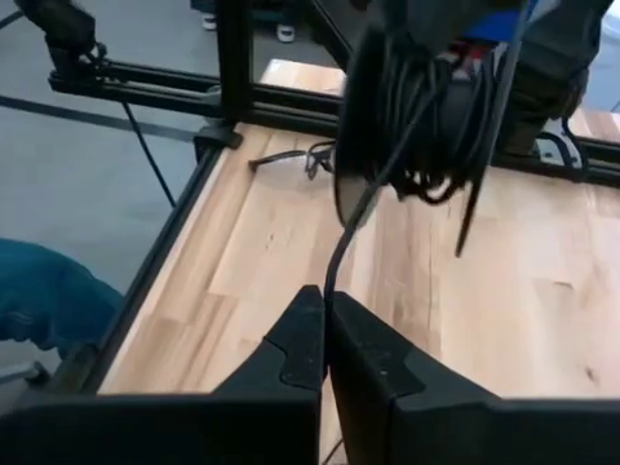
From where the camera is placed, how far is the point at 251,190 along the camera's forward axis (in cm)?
48.3

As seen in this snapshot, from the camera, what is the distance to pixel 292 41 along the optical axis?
228.1 cm

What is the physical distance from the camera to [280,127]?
561 millimetres

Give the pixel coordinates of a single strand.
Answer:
[332,264]

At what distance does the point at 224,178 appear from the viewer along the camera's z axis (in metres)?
0.492

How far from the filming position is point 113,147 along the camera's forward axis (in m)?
1.626

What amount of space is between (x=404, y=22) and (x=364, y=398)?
10.5 cm

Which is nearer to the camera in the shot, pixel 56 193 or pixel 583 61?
pixel 583 61

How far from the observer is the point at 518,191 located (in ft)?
1.715

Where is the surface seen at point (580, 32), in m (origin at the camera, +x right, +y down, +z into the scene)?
(0.272, -0.202, 0.436)

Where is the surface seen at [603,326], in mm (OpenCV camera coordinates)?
(277, 89, 407)

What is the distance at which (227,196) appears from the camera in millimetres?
474

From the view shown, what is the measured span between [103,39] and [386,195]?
225.1 centimetres

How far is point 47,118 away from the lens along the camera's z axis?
1716 millimetres

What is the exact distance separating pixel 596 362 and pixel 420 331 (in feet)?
0.509

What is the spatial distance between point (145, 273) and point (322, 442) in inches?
8.76

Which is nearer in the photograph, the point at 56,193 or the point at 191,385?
the point at 191,385

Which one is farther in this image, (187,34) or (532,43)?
(187,34)
